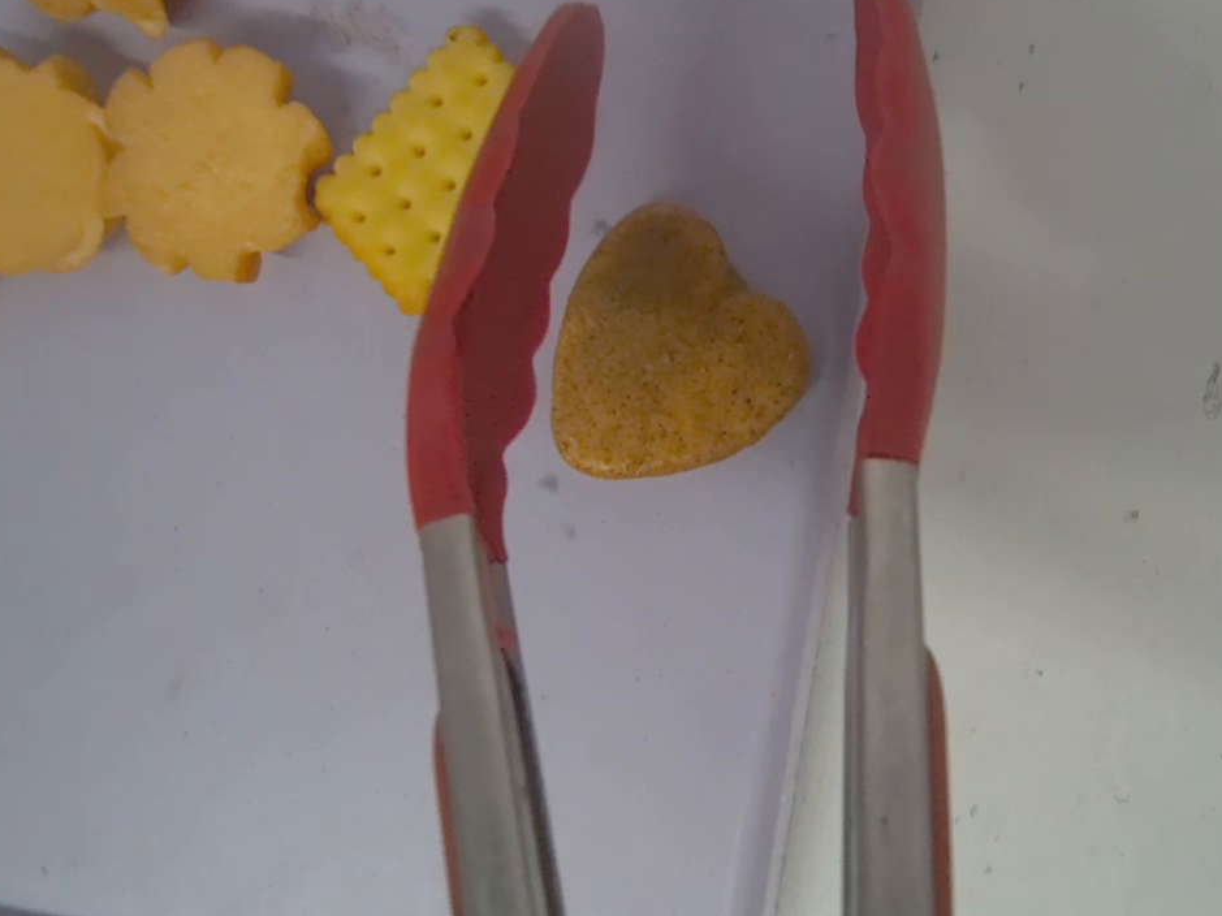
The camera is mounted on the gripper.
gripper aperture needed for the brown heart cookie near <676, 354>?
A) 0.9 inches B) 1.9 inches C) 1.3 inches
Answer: B
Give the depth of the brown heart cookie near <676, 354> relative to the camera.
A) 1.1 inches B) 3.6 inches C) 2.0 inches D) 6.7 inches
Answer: D
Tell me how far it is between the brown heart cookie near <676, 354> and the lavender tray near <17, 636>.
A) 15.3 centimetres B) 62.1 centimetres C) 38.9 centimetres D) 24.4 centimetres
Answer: A
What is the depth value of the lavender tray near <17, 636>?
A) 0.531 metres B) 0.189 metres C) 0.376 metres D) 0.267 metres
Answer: B
